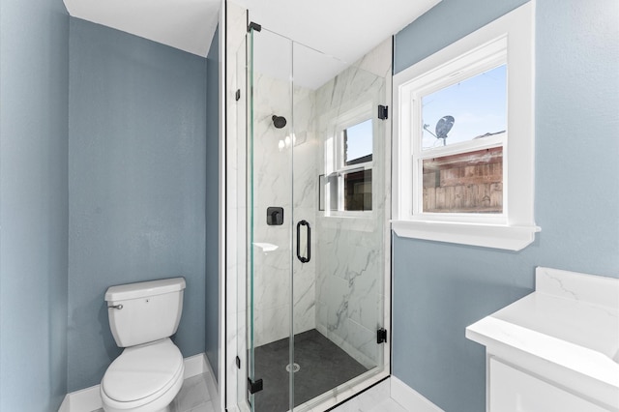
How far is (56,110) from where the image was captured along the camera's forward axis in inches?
55.8

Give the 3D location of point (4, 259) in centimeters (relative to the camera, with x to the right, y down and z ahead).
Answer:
(-103, 18, 87)

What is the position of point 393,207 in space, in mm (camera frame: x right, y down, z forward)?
(589, 10, 1828)

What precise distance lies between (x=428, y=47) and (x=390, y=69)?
0.31m

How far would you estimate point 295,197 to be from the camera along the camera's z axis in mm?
1648

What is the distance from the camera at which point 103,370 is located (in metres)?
1.75

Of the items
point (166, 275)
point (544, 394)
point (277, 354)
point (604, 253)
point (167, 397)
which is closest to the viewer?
point (544, 394)

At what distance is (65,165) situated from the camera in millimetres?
1599

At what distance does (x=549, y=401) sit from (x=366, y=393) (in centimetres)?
134

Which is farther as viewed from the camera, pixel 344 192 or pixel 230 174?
pixel 344 192

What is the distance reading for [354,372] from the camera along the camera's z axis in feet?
6.03

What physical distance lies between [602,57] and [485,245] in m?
0.85

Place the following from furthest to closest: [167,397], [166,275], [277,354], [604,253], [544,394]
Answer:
1. [166,275]
2. [277,354]
3. [167,397]
4. [604,253]
5. [544,394]

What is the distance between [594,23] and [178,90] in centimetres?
237

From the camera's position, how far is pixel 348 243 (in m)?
1.93

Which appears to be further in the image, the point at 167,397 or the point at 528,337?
the point at 167,397

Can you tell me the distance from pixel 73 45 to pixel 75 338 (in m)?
1.91

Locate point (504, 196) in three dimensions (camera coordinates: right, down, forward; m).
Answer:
(0.99, -0.05, 1.32)

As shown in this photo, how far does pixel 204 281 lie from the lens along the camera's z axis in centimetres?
212

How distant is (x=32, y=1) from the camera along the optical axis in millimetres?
1088

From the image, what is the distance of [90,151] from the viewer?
5.73ft

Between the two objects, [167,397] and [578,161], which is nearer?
[578,161]

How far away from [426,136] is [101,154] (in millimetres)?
2204
